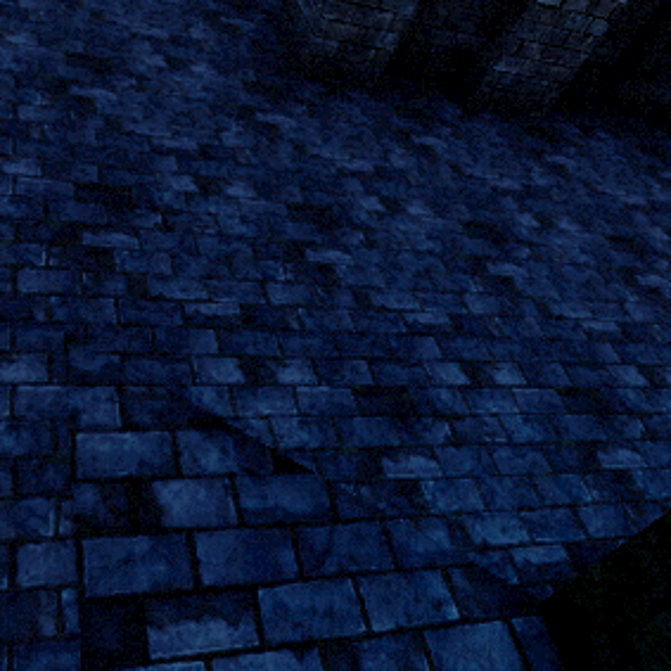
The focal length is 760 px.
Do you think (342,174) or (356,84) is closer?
(342,174)

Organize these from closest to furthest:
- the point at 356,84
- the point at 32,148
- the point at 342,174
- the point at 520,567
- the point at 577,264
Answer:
1. the point at 520,567
2. the point at 32,148
3. the point at 342,174
4. the point at 577,264
5. the point at 356,84

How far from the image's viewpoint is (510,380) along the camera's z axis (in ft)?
16.9

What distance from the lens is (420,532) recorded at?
4.18 m

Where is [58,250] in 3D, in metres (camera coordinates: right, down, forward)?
(-1.60, -0.49, 4.21)

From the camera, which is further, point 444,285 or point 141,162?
point 444,285

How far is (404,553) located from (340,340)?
124cm

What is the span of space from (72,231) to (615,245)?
182 inches

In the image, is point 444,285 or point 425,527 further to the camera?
point 444,285

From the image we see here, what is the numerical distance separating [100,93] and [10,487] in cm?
309

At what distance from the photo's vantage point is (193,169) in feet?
16.9

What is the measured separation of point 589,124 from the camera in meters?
8.26

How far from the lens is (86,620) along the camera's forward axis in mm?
3245

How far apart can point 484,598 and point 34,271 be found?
2.82 m

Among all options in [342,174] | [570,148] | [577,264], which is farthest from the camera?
[570,148]

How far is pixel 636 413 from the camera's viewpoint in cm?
548

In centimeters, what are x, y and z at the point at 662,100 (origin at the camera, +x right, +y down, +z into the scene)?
(344, -254, 824)

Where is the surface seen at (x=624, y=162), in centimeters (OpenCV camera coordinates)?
(290, -182, 797)

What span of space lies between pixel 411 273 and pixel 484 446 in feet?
4.24

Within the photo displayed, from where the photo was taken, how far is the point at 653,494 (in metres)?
5.06

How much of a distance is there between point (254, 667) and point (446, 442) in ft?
5.53

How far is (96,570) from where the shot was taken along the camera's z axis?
3343 mm

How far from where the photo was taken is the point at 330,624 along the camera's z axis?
3698 millimetres
